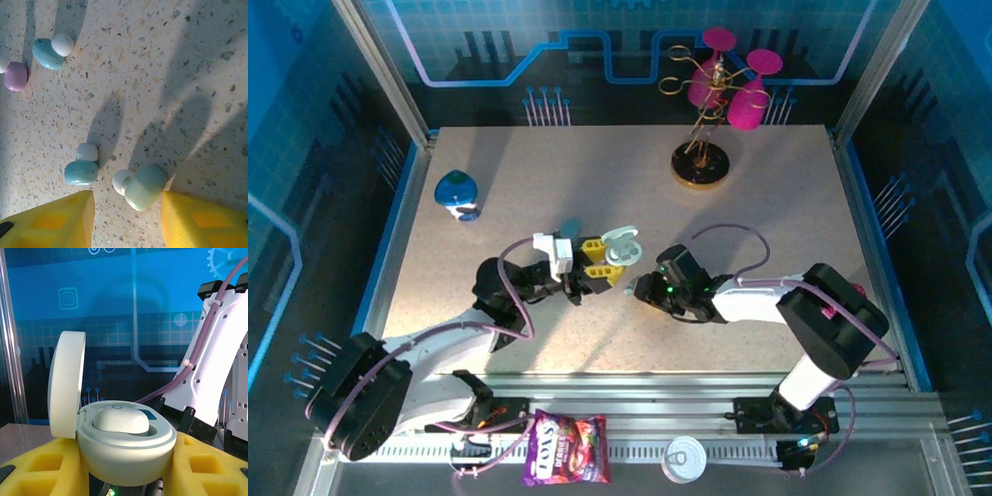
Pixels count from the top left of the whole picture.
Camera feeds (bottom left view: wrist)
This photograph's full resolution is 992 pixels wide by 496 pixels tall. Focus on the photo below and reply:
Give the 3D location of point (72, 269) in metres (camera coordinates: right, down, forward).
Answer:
(-0.182, -0.363, 0.706)

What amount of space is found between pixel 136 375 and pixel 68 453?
66.8 centimetres

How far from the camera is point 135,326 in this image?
2.311ft

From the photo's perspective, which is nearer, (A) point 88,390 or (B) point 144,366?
(B) point 144,366

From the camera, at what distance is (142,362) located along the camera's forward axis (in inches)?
28.49

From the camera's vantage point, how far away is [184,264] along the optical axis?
636mm

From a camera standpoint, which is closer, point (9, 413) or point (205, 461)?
point (205, 461)

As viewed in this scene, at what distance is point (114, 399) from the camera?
0.774 m

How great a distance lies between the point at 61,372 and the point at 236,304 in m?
0.262

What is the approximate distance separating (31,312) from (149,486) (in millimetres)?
758

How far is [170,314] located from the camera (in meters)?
0.674

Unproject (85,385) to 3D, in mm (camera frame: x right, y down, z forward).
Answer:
(-153, 54, 787)

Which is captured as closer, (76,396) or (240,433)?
(76,396)

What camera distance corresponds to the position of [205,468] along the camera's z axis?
7.3cm

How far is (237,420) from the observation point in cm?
36.7

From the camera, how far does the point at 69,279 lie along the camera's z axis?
716mm

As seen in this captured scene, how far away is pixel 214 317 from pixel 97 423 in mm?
245

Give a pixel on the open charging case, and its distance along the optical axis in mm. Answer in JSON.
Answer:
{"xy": [126, 452], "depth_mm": 69}
